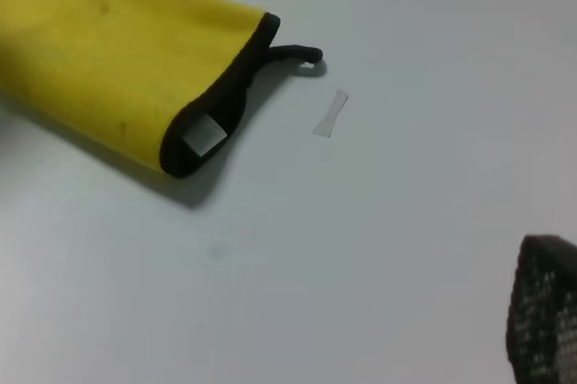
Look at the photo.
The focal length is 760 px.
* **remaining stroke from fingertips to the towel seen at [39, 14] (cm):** 36.9
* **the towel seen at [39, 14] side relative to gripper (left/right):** left
